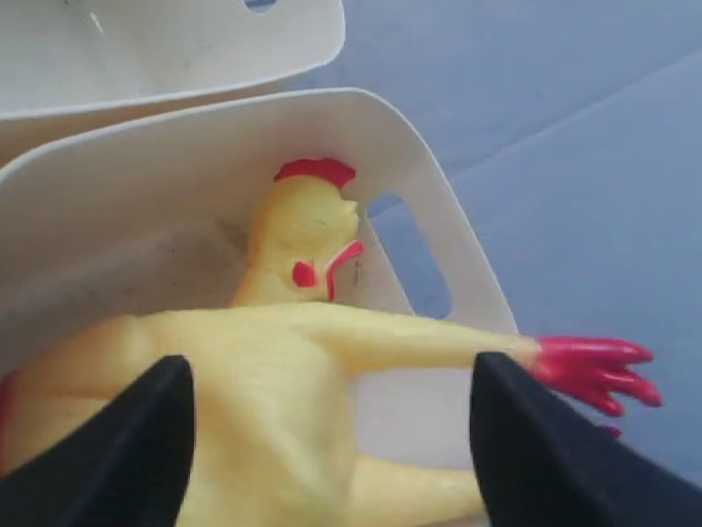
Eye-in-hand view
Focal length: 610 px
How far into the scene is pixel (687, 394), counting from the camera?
Somewhere near 41.4 cm.
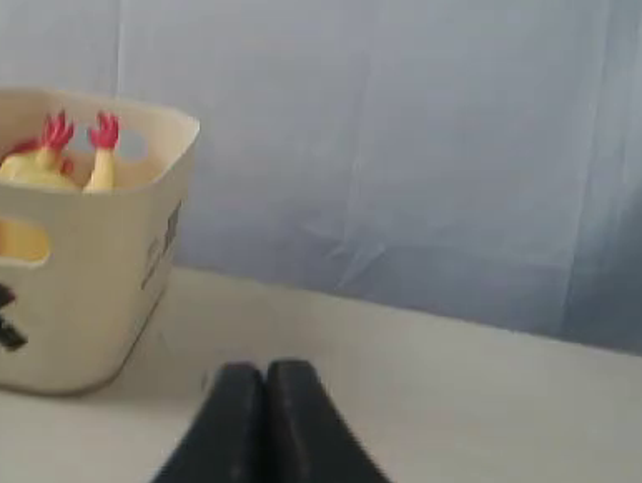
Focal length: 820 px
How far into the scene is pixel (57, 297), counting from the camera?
Somewhere near 46.9 cm.
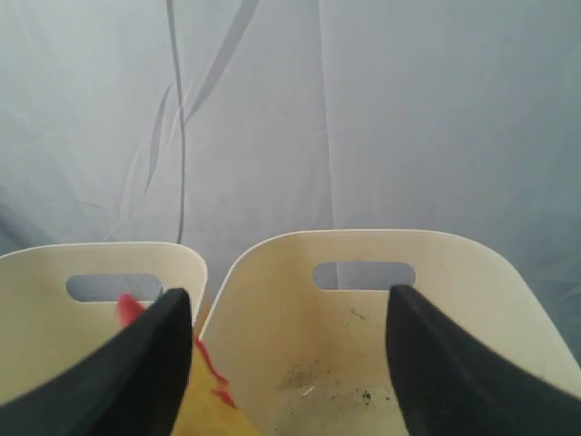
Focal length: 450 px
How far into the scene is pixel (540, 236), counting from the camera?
Somewhere near 44.6 cm.
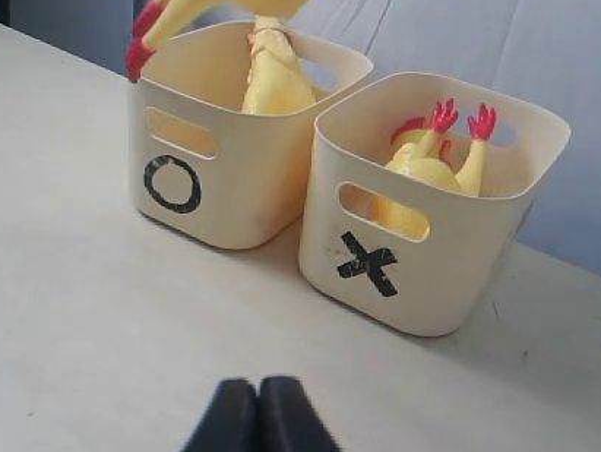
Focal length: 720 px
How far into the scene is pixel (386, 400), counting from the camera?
Somewhere near 53.4 cm.
